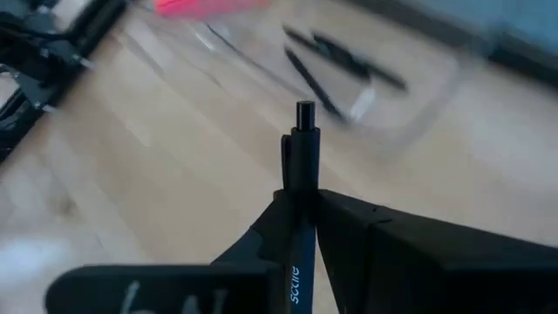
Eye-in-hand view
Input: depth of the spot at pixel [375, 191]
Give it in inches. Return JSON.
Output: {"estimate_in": 12.1}
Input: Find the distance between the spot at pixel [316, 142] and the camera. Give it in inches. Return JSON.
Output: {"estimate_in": 4.1}
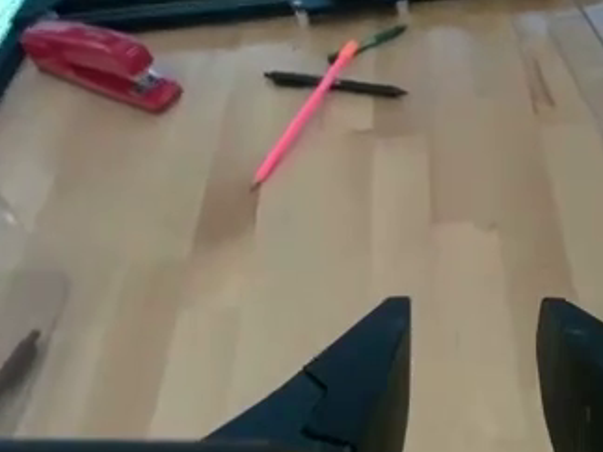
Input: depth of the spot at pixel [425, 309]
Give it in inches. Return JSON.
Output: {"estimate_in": 16.1}
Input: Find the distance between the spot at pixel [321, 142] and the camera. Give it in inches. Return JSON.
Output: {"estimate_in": 21.1}
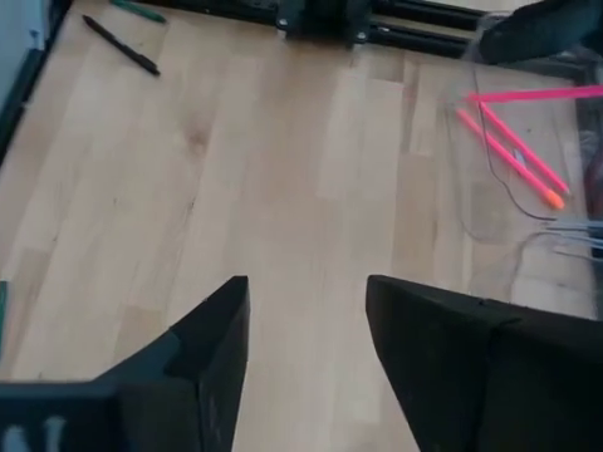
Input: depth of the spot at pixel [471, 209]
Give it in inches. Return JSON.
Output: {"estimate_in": 20.3}
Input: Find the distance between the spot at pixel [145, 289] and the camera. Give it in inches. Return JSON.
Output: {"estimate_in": 17.0}
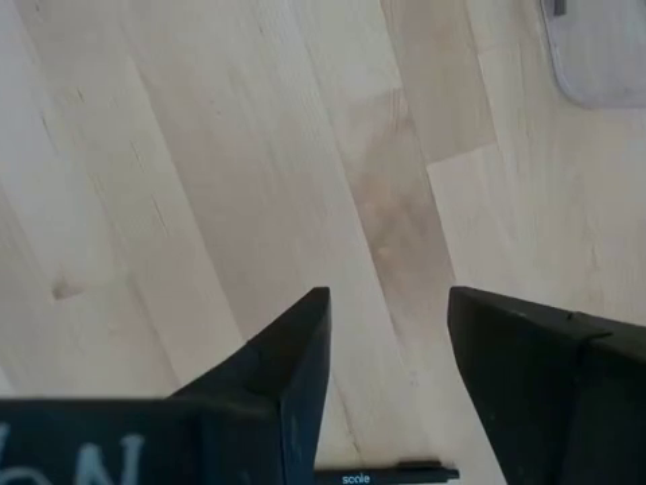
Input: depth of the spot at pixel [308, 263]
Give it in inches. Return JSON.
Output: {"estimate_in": 10.7}
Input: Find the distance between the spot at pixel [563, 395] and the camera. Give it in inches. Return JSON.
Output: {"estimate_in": 2.3}
